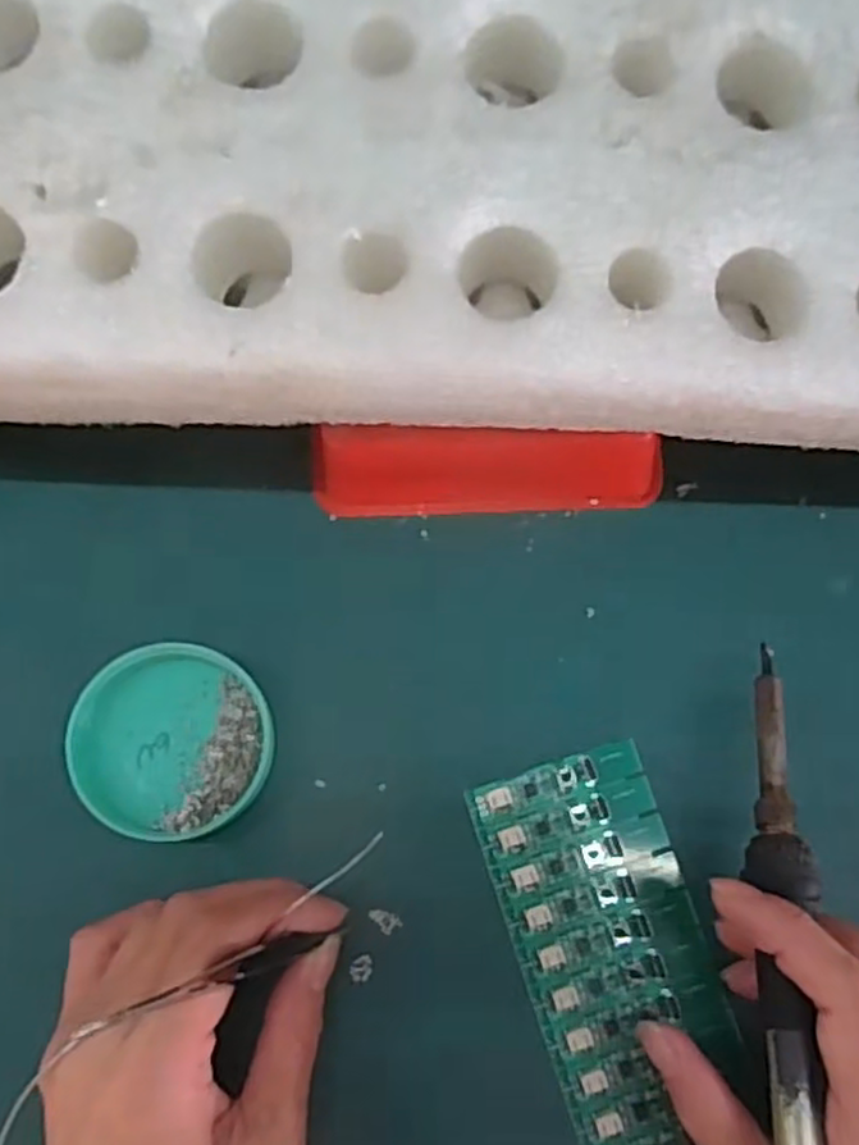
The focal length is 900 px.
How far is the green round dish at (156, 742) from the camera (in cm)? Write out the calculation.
Edges: (63, 743), (274, 742)
Actual size ~ 7.3 cm
Size in pixels = sqrt((274 - 63)**2 + (743 - 742)**2) = 211 px
Distance = focal length * actual size / size in pixels = 900 * 7.3 / 211 = 31.1 cm
